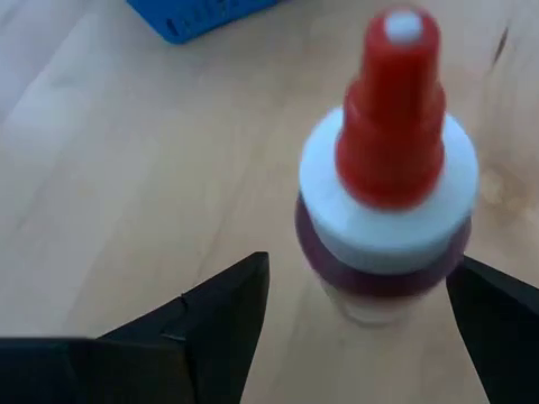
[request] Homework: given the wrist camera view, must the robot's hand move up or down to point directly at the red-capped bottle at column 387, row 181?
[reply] up
